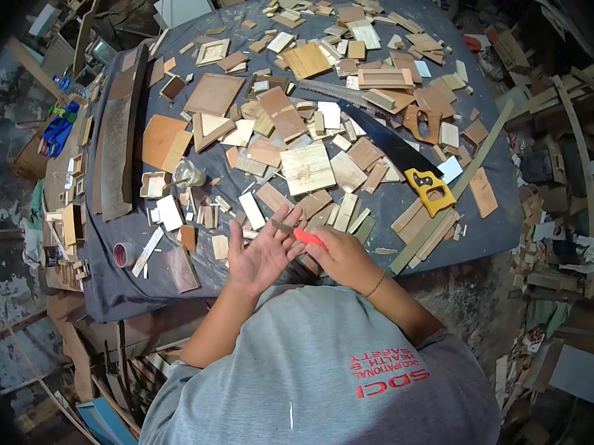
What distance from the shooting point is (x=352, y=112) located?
22.69 inches

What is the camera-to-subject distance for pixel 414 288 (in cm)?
125.9

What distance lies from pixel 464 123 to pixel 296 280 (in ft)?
2.370

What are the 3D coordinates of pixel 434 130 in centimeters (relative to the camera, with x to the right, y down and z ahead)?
(38.9, -26.5, 52.7)

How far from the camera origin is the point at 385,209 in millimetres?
574

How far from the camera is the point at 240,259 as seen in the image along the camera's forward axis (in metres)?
0.350

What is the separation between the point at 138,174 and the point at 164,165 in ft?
0.445

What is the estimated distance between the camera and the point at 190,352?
0.340 metres

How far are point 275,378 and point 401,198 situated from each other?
1.742ft

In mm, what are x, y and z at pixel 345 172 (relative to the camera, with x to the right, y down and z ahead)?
(126, -129, 573)

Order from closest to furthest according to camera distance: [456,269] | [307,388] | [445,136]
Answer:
[307,388] → [445,136] → [456,269]

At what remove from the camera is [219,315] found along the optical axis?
13.93 inches

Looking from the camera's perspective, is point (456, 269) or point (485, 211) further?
point (456, 269)

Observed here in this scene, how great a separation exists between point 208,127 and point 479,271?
178.6 cm

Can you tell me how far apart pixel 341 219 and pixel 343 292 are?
221mm

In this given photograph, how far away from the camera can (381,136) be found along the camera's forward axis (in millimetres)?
566

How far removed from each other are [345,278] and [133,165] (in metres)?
0.766

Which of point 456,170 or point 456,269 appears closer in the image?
point 456,170

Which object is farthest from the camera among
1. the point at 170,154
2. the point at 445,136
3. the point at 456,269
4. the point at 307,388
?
the point at 456,269

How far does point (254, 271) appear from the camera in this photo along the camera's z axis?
362 mm

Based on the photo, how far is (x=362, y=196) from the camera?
1.901 ft

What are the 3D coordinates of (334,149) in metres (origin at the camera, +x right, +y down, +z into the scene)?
(0.098, -0.196, 0.584)

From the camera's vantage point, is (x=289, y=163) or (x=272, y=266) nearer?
(x=272, y=266)
